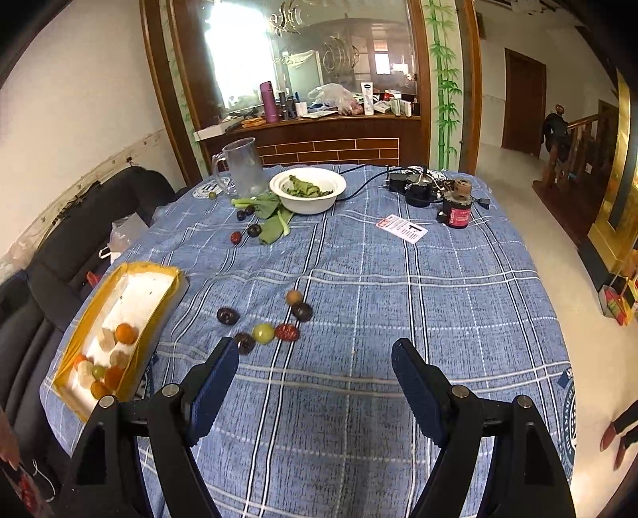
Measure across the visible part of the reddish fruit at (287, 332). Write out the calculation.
Actual span ≈ 3.0 cm
Edge pixels: (274, 332), (299, 332)
Span in pixels = 299 - 274 = 25 px
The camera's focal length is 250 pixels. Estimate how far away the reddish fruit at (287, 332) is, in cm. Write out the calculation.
Depth = focal length · actual span / span in pixels = 250 · 3.0 / 25 = 30.0 cm
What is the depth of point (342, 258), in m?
0.376
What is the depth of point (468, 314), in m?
0.270
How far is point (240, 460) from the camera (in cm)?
18.6
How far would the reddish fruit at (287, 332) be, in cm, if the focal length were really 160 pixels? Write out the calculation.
Depth = focal length · actual span / span in pixels = 160 · 3.0 / 25 = 19.2 cm
